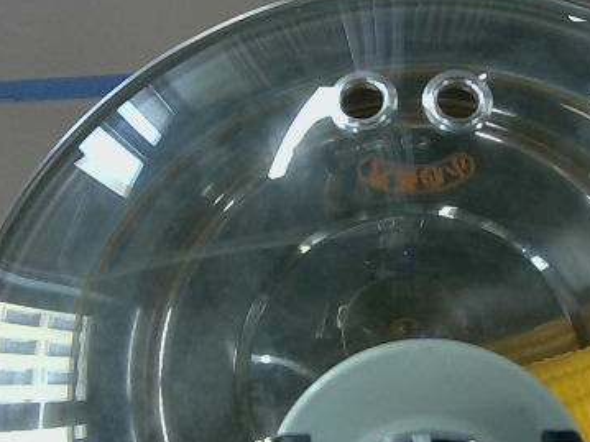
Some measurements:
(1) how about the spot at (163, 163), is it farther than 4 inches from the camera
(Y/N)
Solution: Y
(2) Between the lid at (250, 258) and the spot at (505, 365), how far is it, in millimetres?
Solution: 135 millimetres
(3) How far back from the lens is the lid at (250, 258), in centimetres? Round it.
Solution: 27 centimetres
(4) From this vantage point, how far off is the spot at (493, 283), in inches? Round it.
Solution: 11 inches
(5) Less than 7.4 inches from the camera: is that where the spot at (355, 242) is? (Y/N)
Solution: N
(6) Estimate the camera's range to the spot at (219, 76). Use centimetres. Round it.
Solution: 22 centimetres
